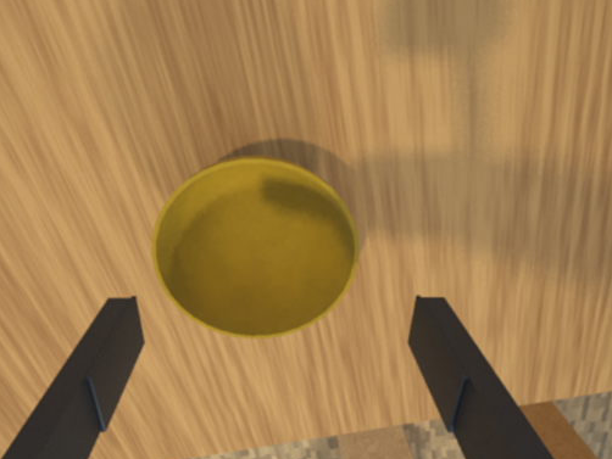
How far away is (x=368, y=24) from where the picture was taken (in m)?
0.26

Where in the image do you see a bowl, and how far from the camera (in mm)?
[255,247], 323 mm

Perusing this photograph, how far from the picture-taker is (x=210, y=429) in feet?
1.40

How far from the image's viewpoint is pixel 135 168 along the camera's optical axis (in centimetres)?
28.5

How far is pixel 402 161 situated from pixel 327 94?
3.19 inches

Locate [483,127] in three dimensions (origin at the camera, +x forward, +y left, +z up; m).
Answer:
(0.300, -0.134, 0.079)

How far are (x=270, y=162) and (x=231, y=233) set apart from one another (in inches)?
4.05

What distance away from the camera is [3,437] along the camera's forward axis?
0.40 m

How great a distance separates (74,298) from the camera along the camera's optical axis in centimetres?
33.2

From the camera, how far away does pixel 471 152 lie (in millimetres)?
309

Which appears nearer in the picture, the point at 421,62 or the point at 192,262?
the point at 421,62

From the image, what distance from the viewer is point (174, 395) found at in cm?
39.7

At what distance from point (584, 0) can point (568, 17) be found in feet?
0.04

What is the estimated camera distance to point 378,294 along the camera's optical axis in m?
0.36

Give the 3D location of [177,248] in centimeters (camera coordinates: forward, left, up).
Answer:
(28.3, 9.9, -1.5)

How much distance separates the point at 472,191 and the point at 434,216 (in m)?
0.04
